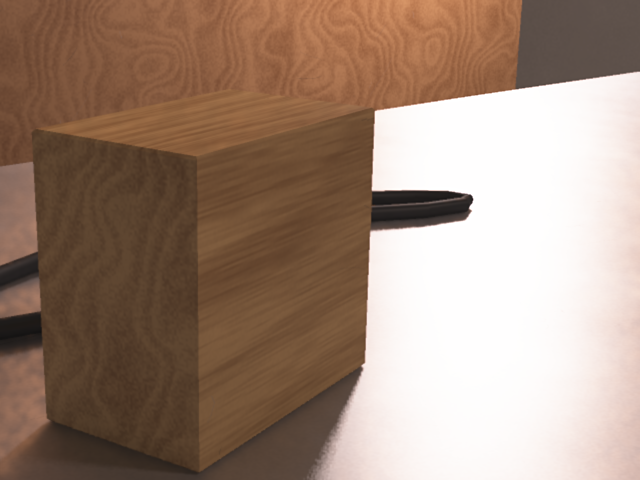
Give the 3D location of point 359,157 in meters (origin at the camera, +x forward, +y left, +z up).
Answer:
(0.235, -0.008, 0.018)

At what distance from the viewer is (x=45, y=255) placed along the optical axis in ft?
0.696

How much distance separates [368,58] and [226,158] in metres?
0.767

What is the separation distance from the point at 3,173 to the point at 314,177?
0.236 metres

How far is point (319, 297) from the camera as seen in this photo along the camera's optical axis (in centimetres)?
23.1

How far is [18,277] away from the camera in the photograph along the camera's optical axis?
0.998ft

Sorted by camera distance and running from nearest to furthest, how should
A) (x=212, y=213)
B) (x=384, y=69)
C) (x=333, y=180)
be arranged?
(x=212, y=213) < (x=333, y=180) < (x=384, y=69)

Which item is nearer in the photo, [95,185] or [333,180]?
[95,185]

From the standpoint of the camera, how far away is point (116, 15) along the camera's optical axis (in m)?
0.766

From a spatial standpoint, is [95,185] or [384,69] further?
[384,69]

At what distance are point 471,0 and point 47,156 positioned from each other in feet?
2.828

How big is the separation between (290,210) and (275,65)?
674mm

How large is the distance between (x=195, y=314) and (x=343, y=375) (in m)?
0.061

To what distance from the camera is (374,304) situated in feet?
0.965

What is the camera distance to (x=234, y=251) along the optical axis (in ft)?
0.660

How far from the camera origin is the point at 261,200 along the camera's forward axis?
20.6cm

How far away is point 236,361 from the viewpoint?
0.208 meters

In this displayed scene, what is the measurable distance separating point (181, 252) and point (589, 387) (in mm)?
104

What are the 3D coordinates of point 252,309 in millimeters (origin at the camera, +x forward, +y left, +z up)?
(210, 13, -13)

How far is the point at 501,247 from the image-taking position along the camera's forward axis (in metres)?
0.347

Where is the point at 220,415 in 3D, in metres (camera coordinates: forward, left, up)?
(0.207, 0.019, -0.033)

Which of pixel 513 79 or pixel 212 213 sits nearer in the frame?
pixel 212 213

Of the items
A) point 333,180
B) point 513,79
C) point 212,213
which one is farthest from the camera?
point 513,79
